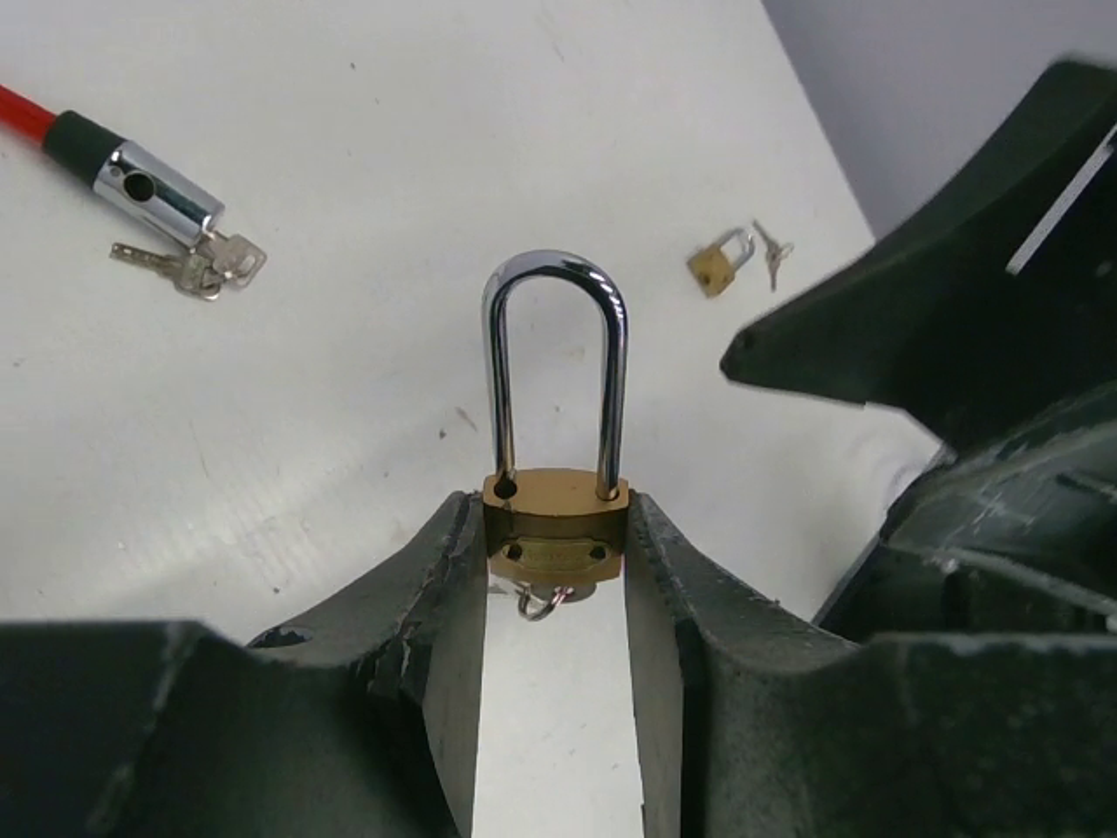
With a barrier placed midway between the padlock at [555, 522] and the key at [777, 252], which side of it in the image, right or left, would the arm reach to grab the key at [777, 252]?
Right
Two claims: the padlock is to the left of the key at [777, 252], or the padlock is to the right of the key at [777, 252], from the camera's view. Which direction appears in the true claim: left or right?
Left
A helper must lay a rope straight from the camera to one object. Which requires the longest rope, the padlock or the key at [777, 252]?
The key
